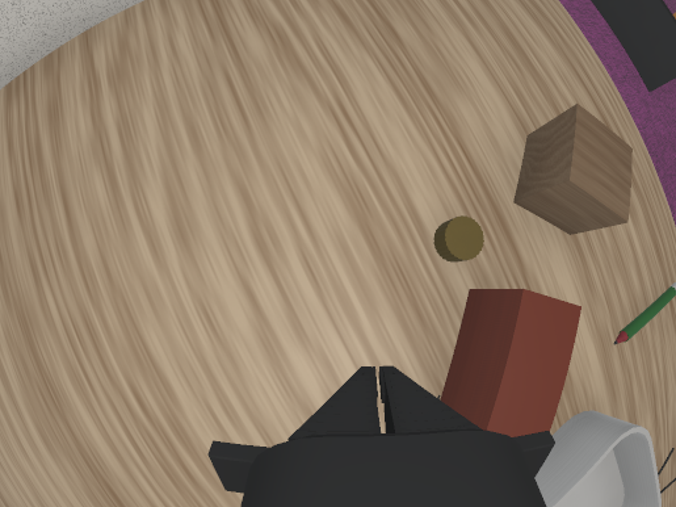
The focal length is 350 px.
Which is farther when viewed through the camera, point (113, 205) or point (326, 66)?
point (326, 66)

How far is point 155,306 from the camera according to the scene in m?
0.17

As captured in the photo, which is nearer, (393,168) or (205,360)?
(205,360)

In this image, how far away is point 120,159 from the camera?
0.17 meters

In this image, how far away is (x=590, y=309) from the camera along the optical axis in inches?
7.99

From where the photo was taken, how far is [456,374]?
0.577ft

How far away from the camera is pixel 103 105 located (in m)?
0.17

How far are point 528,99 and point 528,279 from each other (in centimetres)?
13.1

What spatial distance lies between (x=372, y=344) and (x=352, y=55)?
6.82 inches

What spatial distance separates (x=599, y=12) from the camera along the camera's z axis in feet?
3.62

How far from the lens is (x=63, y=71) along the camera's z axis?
17.1 centimetres

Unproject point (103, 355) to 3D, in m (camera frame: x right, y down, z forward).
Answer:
(-0.133, 0.058, 0.162)

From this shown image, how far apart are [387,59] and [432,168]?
0.257ft

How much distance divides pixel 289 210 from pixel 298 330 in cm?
6.2

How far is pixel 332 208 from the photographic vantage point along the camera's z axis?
186 millimetres

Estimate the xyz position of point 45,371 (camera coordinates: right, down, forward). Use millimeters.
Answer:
(-180, 72, 155)
